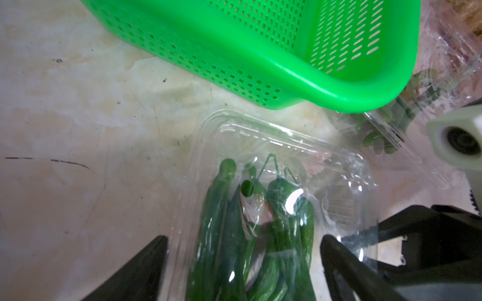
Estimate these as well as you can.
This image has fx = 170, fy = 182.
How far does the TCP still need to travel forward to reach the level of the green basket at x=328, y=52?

12.2cm.

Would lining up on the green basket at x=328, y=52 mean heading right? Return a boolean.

True

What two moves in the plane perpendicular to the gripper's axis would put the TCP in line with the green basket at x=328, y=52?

8.4cm to the right, 9.2cm up.

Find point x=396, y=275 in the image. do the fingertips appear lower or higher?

Higher.

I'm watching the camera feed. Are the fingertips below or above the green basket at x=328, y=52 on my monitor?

Below.

